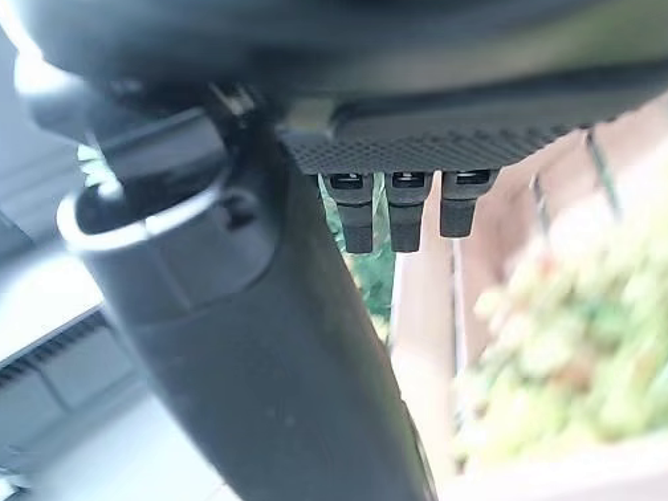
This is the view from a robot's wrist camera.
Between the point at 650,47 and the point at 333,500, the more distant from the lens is the point at 333,500.
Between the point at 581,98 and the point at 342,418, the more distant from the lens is the point at 342,418.
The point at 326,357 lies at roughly 6.8 cm from the camera.
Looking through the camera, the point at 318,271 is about 6.5 cm away.
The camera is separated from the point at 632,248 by 26.6 cm.
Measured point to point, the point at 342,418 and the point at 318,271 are 3.0 cm apart.
